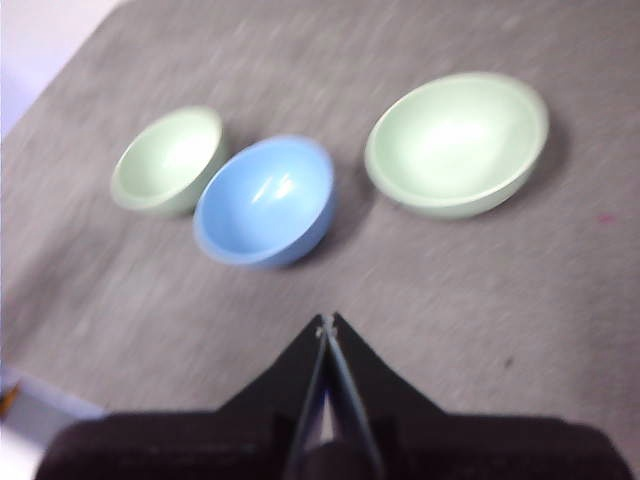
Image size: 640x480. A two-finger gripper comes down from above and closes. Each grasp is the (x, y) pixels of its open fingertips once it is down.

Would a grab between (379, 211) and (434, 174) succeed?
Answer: Yes

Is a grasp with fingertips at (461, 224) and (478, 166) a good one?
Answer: No

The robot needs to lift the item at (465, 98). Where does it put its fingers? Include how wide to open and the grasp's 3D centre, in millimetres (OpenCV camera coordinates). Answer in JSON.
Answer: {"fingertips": [[470, 159], [567, 139]], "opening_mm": 71, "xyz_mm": [149, -70, 357]}

